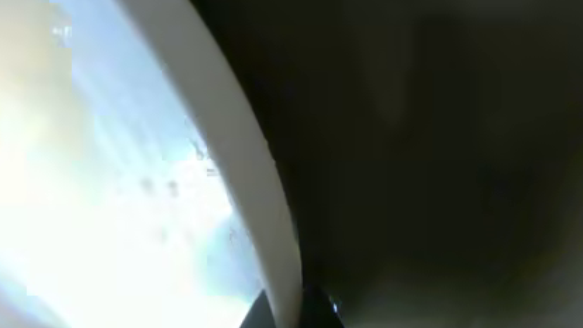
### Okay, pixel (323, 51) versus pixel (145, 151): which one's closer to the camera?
pixel (323, 51)

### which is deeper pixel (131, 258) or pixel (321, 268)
pixel (131, 258)

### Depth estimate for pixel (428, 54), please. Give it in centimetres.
7.0

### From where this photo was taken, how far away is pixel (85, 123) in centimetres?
11.2

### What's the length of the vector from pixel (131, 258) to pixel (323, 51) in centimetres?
8.3

